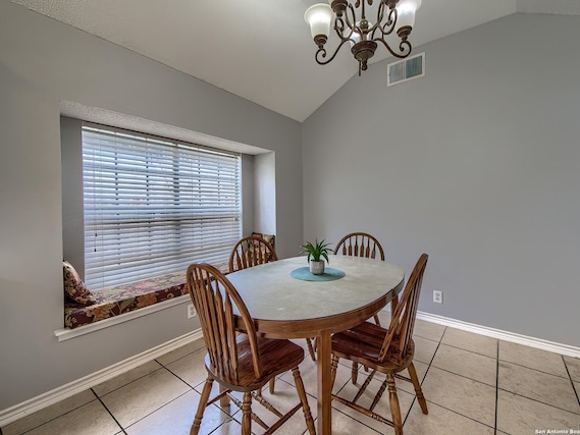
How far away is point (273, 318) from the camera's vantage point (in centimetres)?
110

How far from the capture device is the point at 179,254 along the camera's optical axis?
9.08 ft

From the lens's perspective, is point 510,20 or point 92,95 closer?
point 92,95

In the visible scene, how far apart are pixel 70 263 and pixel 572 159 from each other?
3.96 meters

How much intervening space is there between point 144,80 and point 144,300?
169cm

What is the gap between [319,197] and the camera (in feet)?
11.3

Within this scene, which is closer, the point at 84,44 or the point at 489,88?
the point at 84,44

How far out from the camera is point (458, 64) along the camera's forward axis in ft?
7.91

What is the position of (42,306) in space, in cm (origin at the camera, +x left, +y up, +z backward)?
(152, -55, -165)

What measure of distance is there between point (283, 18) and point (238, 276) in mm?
2066

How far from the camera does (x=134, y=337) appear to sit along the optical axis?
2019 millimetres

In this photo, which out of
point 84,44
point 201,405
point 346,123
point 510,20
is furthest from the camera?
point 346,123

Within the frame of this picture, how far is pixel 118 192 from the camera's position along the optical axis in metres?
2.30

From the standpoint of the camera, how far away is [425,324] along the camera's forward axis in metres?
2.61

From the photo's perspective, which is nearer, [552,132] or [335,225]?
[552,132]

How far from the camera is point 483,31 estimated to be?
2.28m

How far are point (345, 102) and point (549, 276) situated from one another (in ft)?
8.56

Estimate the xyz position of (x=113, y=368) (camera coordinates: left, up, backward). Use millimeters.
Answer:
(1262, -1085, -1906)

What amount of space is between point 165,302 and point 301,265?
1.19m

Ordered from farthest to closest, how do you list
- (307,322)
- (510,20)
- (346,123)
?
(346,123), (510,20), (307,322)

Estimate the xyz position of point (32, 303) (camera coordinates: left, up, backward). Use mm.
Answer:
(1552, -518, -1615)

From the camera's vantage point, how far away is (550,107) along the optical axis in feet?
6.64

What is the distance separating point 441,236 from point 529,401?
1.37 meters
